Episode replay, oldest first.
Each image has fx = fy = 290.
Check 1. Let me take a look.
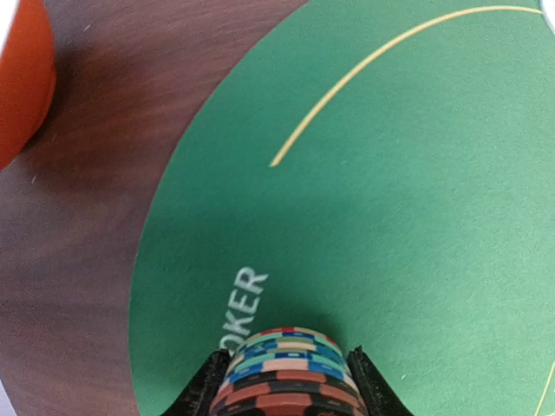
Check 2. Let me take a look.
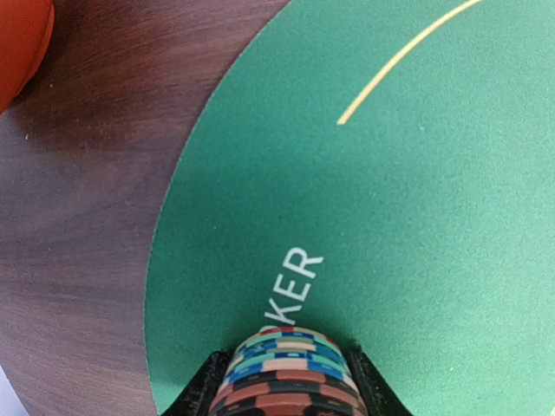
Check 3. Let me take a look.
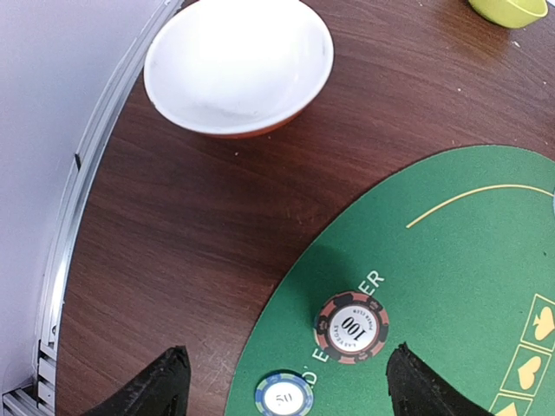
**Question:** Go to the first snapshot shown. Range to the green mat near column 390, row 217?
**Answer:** 99 mm

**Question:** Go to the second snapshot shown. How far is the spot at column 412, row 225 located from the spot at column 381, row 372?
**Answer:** 55 mm

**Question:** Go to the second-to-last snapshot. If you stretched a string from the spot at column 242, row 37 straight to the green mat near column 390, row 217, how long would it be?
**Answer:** 71 mm

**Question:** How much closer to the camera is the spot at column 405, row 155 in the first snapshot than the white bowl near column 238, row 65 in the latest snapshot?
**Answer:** 101 mm

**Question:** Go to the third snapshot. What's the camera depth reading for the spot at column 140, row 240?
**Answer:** 193 mm

